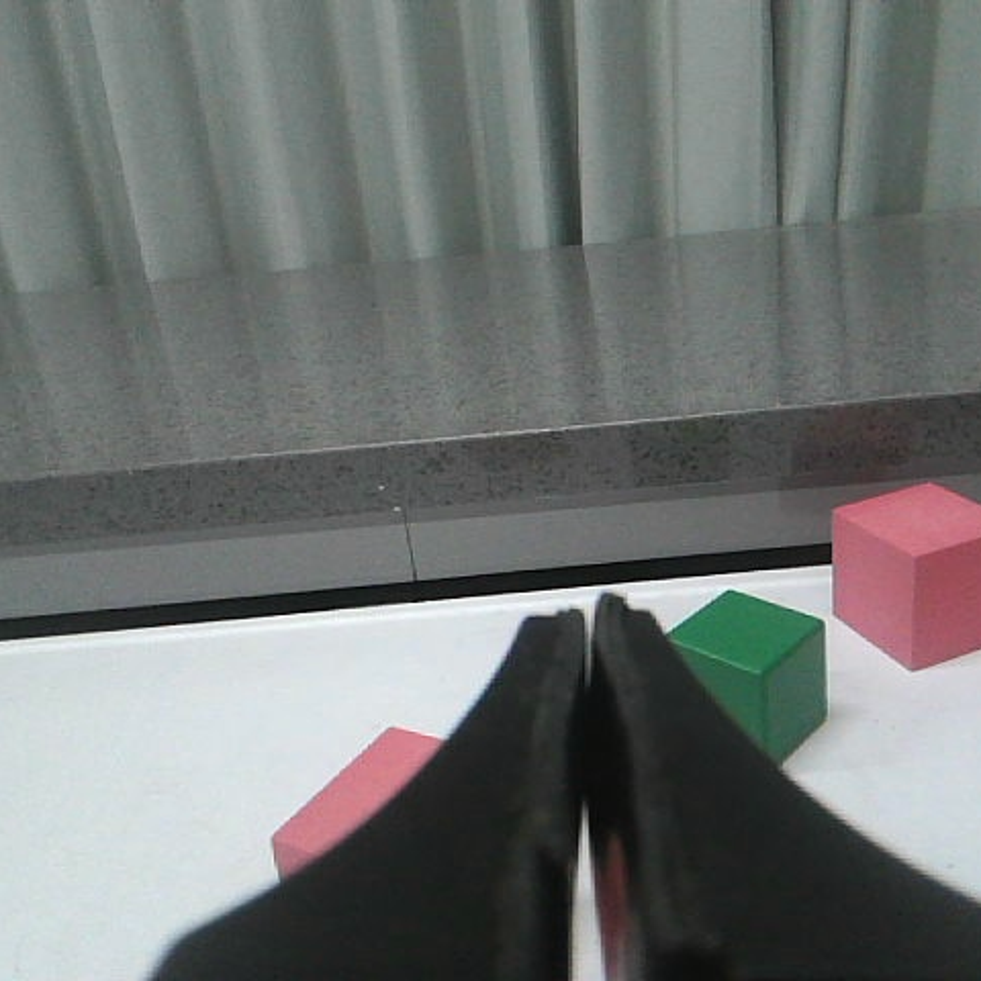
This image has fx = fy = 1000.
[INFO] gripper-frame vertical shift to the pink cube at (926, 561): 12.9 cm down.
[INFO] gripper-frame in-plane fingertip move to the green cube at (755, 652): 7.0 cm right and 14.2 cm down.
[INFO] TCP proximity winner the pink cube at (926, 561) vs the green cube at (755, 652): The green cube.
